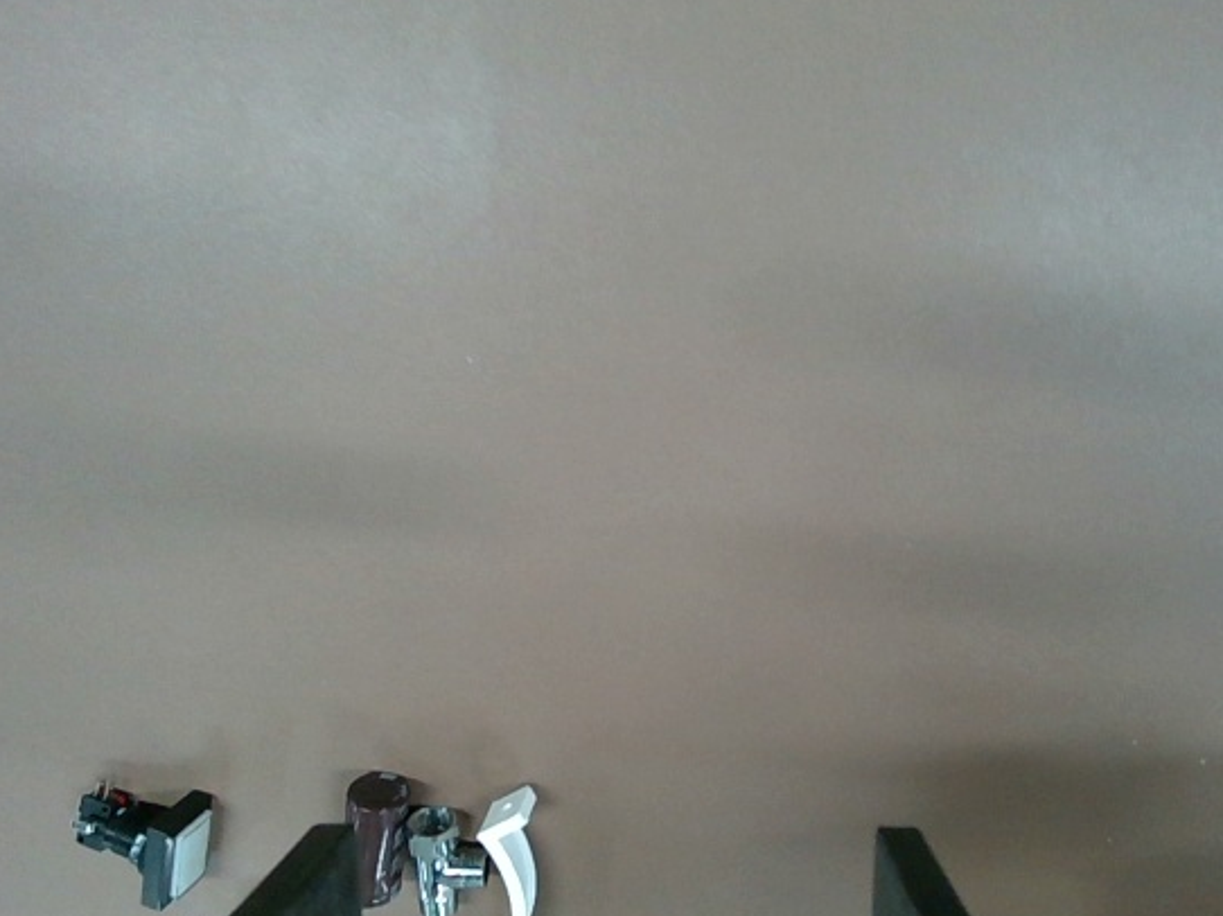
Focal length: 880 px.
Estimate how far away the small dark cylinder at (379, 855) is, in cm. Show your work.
Real size ≈ 6.6 cm
Endpoints: (379, 772), (379, 905)
Apparent size = 905 − 772 = 133 px
Depth = focal length × real size ÷ apparent size = 880 × 6.6 ÷ 133 = 43.7 cm
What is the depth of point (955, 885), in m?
0.445
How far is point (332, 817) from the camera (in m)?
0.443
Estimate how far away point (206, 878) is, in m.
0.460
